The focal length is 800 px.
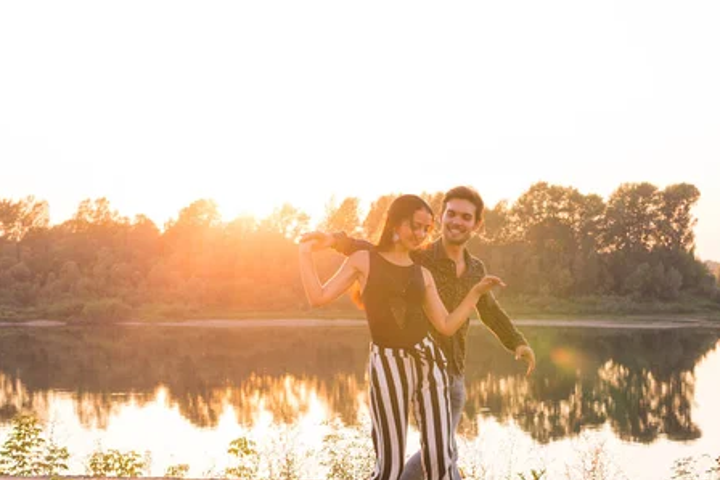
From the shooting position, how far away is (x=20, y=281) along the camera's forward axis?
65.9m

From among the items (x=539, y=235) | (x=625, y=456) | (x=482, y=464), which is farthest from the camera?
(x=539, y=235)

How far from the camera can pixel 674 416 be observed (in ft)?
55.9

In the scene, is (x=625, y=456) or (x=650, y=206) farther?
(x=650, y=206)

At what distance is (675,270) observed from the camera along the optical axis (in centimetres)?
6672

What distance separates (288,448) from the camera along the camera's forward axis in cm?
1318

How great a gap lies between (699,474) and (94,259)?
65.2m

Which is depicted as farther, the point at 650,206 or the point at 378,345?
the point at 650,206

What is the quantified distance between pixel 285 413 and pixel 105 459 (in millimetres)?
9029

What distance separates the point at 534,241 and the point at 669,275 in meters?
11.6

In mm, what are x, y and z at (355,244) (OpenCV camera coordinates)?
(-19, 25, 4094)

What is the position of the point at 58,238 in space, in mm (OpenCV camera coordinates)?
(-27488, -119, 74582)

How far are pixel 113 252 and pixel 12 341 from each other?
1218 inches

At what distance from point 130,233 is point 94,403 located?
197 ft

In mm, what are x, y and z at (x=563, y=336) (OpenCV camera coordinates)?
(10872, 5155, 42526)

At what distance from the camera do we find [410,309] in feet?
13.3

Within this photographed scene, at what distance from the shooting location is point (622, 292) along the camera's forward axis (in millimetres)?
67258

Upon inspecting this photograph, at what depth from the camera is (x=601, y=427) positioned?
15352 mm

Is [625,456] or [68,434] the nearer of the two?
[625,456]

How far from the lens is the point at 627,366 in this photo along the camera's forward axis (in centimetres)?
2662

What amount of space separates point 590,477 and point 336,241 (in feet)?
24.5

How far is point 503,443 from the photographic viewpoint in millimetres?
13337

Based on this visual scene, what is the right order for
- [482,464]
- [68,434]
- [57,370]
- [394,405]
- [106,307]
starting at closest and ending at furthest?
[394,405] < [482,464] < [68,434] < [57,370] < [106,307]
